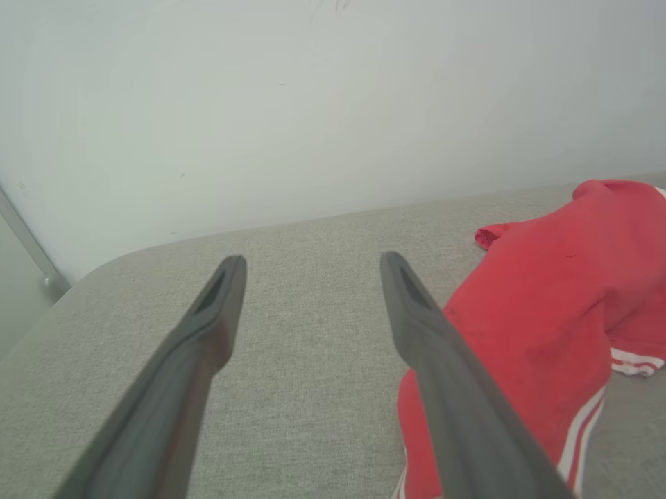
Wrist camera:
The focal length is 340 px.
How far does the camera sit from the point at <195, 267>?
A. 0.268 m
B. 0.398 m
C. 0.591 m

B

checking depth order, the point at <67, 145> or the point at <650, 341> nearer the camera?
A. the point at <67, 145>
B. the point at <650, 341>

B

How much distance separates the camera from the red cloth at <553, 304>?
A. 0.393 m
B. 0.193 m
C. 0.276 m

B

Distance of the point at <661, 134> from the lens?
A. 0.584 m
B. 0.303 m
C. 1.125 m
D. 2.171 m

A

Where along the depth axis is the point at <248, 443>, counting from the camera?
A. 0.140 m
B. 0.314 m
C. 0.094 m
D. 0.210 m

D

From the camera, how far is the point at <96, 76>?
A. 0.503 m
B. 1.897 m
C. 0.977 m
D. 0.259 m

A

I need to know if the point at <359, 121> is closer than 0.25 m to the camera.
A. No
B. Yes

A

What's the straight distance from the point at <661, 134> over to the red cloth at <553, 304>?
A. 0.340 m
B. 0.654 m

B

